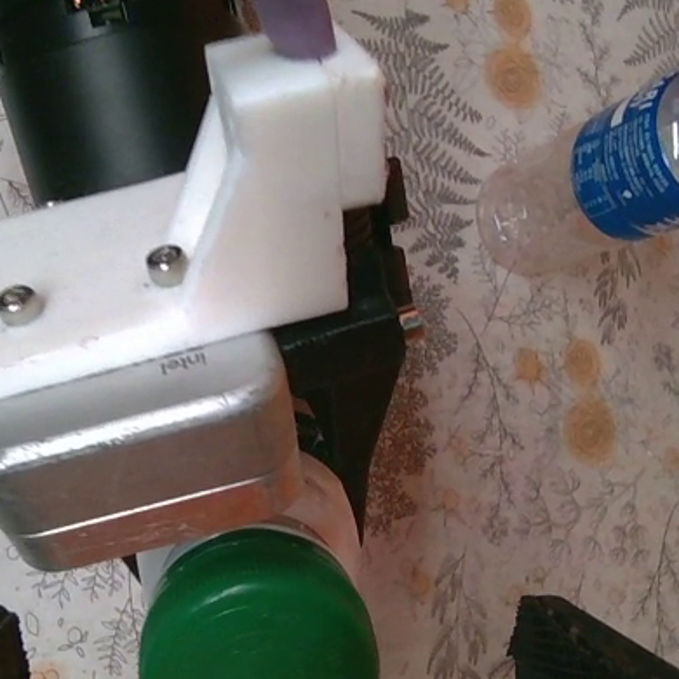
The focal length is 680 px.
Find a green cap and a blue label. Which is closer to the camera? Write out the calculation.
Green cap: pixel (258, 639), depth ≈ 10.5 cm
Blue label: pixel (629, 192), depth ≈ 28.9 cm
Comparison: 10.5 < 28.9
Closer to the camera: green cap
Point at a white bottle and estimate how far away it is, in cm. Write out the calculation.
Location: (667, 157)
Opposite edges: (627, 100), (672, 228)
Apparent span = √((672 - 627)² + (228 - 100)²) = 136 px
Actual span ≈ 5.8 cm
Distance from the camera = focal length × actual span / apparent span = 680 × 5.8 / 136 = 29.0 cm
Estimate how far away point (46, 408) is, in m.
0.081
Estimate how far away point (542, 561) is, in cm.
37.5
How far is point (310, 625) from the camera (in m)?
0.105
